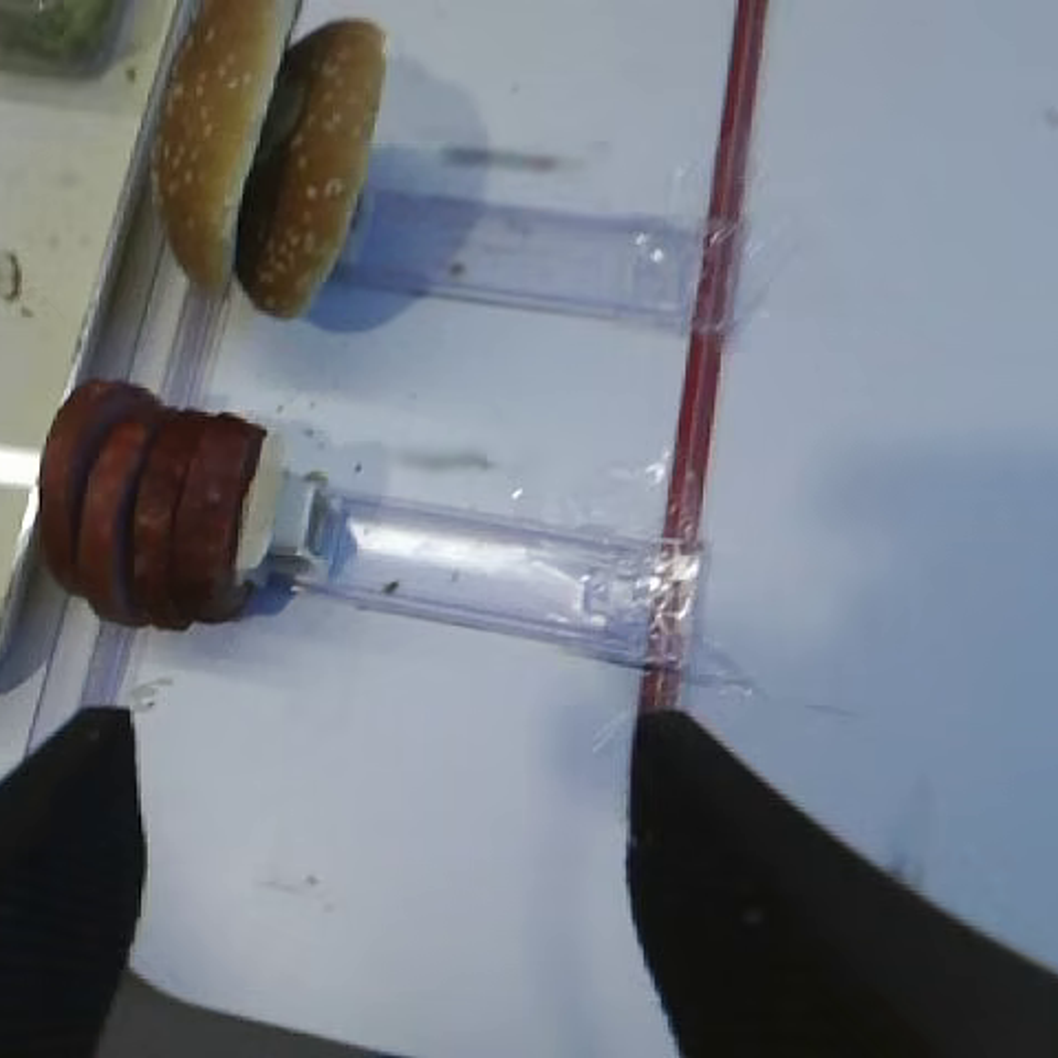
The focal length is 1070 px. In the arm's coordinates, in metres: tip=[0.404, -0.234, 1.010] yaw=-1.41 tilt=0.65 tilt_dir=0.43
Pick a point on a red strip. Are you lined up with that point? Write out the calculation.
Red strip: at (741, 89)
Spot straight below the gripper: (518, 776)
Gap right in the image ~ 0.080 m
Gap up in the image ~ 0.227 m
Image right, in the arm's axes = (cos(yaw), sin(yaw)) = (cos(-1.41), sin(-1.41)) = (0.160, -0.987)
Image up, in the arm's axes = (-sin(yaw), cos(yaw)) = (0.987, 0.160)
Move = gap right * image right + gap up * image up = 0.080 * (0.160, -0.987) + 0.227 * (0.987, 0.160) = (0.237, -0.043) m
Goal = tip + move = (0.404, -0.234) + (0.237, -0.043) = (0.641, -0.277) m
Distance to move = sqrt(0.237**2 + (-0.043)**2) = 0.241 m
Lined up (within 0.02 m)? 0.241 >= 0.02, so no
